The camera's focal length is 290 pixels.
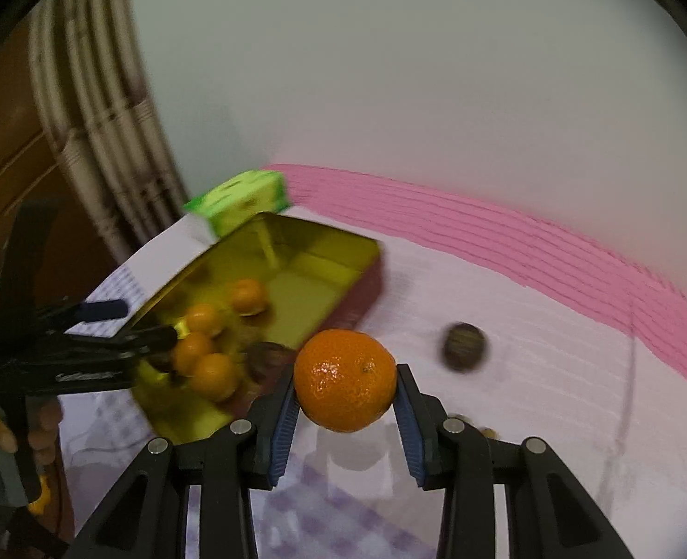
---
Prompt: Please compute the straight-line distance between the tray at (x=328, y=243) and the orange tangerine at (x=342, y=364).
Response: About 8.4 inches.

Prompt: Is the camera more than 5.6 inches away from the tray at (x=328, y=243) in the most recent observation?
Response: Yes.

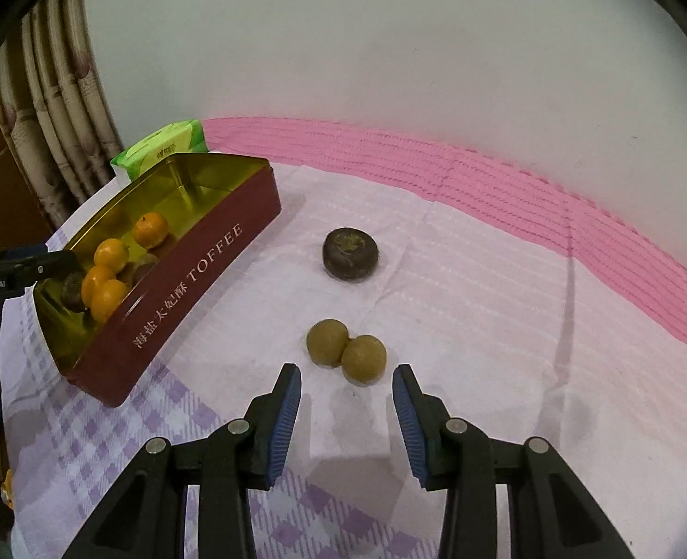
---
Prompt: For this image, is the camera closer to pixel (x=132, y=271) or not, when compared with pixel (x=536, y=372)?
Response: No.

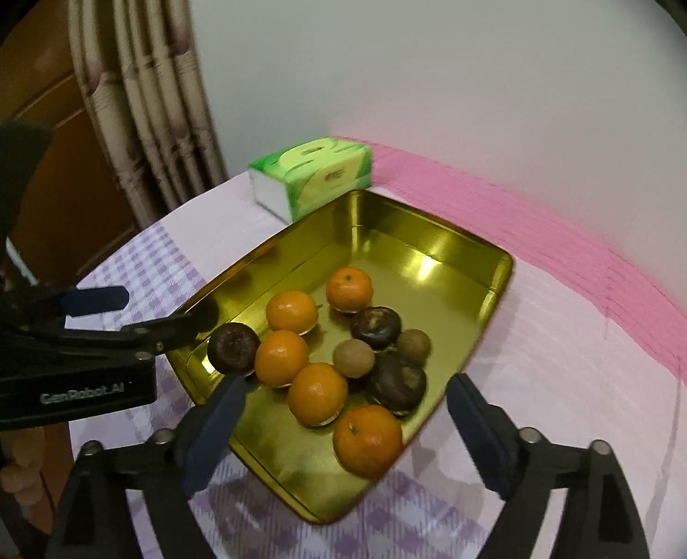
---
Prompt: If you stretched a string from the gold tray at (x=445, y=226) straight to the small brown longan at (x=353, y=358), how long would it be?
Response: About 5.9 inches.

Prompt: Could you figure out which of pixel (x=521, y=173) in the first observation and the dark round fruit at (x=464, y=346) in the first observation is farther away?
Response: Pixel (x=521, y=173) in the first observation.

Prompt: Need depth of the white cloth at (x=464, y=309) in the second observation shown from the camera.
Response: About 7.1 inches.

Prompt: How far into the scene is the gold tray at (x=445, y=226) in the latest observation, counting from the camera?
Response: About 9.5 inches.

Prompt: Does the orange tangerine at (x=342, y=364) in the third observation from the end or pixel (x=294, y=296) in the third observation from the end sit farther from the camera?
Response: Pixel (x=294, y=296) in the third observation from the end.

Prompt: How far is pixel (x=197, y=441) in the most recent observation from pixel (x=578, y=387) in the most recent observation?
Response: About 10.3 inches.

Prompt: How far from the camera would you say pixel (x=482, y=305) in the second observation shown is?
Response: About 7.2 inches.

